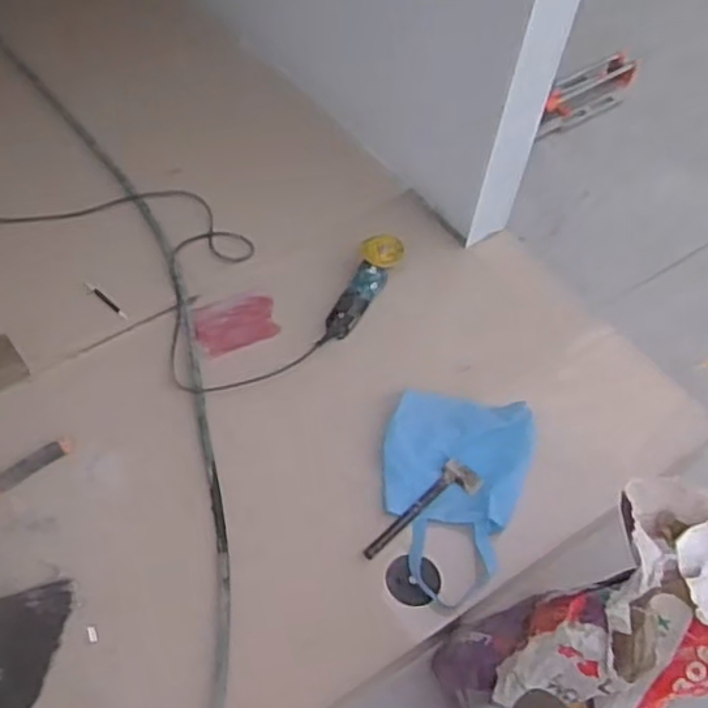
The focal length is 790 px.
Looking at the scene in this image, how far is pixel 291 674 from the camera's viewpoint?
4.269ft

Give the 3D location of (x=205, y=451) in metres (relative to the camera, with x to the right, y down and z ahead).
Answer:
(-0.287, 0.190, 1.500)

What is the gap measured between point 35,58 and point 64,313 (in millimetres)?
1028

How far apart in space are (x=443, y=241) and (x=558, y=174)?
0.547 metres

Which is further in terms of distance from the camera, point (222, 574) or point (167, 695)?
point (222, 574)

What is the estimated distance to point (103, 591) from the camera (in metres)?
1.317

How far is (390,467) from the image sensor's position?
1.508 meters

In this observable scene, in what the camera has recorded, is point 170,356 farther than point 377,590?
Yes

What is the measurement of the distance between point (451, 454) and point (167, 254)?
2.421 ft

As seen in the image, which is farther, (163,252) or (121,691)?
(163,252)

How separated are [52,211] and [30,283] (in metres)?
0.193

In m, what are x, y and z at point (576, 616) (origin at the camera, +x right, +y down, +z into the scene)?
(0.288, 0.342, 1.023)

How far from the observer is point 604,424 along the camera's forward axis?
161.2 centimetres

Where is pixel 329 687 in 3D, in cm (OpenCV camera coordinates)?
(-4.1, 56.4, 128.5)

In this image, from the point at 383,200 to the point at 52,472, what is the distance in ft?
3.133

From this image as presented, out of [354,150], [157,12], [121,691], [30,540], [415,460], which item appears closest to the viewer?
[121,691]

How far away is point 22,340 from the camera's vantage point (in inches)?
62.92

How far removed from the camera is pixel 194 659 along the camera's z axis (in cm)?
125.2

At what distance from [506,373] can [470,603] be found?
50.2cm

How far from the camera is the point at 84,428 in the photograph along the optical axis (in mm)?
1516

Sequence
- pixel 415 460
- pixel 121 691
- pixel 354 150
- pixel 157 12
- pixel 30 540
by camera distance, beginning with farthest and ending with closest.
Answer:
pixel 157 12, pixel 354 150, pixel 415 460, pixel 30 540, pixel 121 691

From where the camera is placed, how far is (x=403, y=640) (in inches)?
53.30

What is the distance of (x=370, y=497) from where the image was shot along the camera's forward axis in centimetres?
147.4
